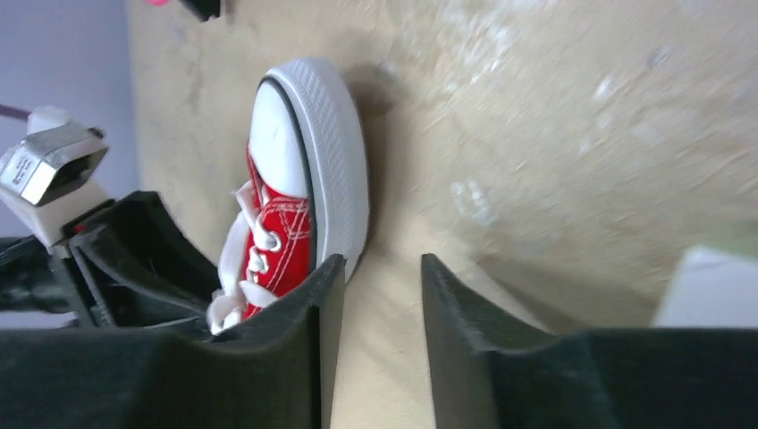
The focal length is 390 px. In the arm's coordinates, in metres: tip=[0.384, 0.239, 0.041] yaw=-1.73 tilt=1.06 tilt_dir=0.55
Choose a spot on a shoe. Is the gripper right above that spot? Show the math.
Shoe: pixel (301, 222)
Going straight down, the gripper lands at: (433, 248)
Offset right in the picture ≈ -0.039 m
Offset up in the picture ≈ 0.011 m
Picture right, in the arm's axes = (cos(yaw), sin(yaw)) = (cos(-1.73), sin(-1.73)) = (-0.159, -0.987)
Picture up, in the arm's axes = (-sin(yaw), cos(yaw)) = (0.987, -0.159)
Move = offset right × picture right + offset up × picture up = -0.039 × (-0.159, -0.987) + 0.011 × (0.987, -0.159) = (0.017, 0.037) m
New position = tip + move = (0.384, 0.239) + (0.017, 0.037) = (0.401, 0.276) m
Distance to move = √(0.017² + 0.037²) = 0.041 m
Lined up (within 0.02 m)? 0.041 ≥ 0.02, so no
